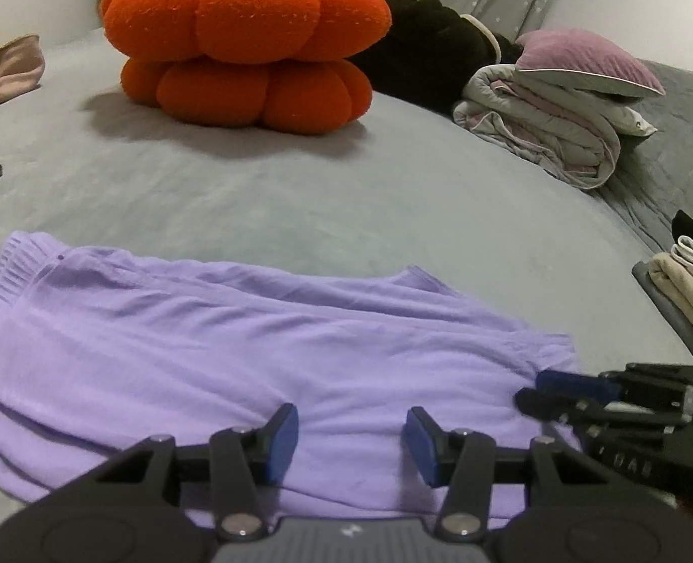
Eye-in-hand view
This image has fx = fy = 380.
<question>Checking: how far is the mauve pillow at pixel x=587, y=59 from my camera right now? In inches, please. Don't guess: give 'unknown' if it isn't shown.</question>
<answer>approximately 27.0 inches</answer>
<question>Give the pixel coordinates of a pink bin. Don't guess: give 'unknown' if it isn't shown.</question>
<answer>unknown</answer>
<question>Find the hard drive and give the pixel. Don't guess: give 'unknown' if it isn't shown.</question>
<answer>unknown</answer>
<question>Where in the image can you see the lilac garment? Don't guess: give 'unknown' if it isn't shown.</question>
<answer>x=254, y=344</answer>
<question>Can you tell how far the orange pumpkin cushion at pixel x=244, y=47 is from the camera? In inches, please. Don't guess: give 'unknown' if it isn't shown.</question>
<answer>approximately 12.4 inches</answer>
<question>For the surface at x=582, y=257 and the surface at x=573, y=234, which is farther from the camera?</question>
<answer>the surface at x=573, y=234</answer>
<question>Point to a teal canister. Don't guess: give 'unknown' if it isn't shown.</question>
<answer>unknown</answer>
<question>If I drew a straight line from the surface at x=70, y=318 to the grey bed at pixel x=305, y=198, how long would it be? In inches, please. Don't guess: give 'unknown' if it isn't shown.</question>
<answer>approximately 8.6 inches</answer>
